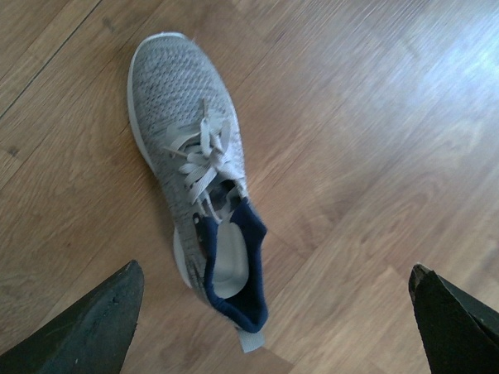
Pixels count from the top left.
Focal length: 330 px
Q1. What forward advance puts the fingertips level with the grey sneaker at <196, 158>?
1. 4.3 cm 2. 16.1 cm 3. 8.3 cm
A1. 2. 16.1 cm

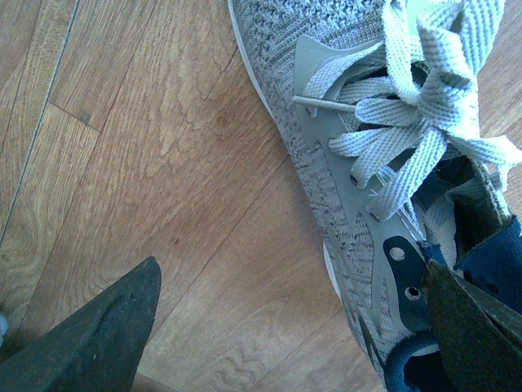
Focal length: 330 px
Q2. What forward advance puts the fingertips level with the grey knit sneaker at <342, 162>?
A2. 1.8 cm

